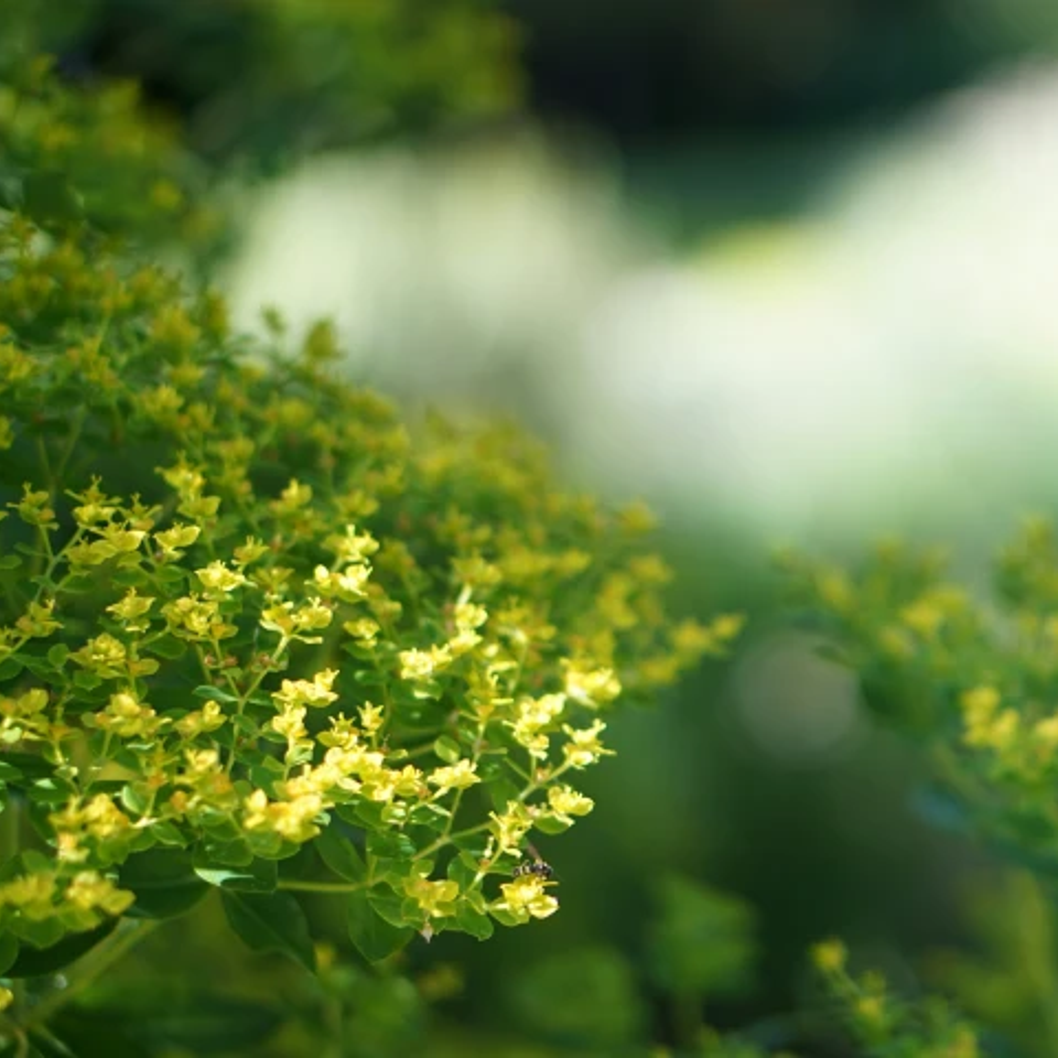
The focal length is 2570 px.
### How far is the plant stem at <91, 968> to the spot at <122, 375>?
Around 19.0 centimetres, point to point.

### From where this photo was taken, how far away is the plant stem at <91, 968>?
Estimated at 82.2 centimetres.

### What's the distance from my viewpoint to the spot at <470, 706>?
Close to 77.3 centimetres.

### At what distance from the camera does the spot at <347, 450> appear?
It's roughly 84.3 centimetres from the lens.

